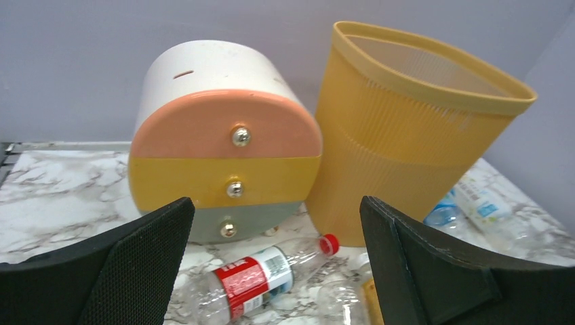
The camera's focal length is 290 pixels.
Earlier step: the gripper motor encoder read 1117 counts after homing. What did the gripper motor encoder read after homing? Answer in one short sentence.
The encoder read 1117 counts after homing.

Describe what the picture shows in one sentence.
Two dark gripper fingers reach over a marble-patterned surface holding plastic bottles, a small rounded-top box with knobs and a tall yellowish bin.

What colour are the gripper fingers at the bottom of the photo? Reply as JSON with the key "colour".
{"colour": "black"}

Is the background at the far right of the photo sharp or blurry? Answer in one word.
Blurry

depth from camera for the red-labelled bottle seen at (261, 277)
Use m.
0.354 m

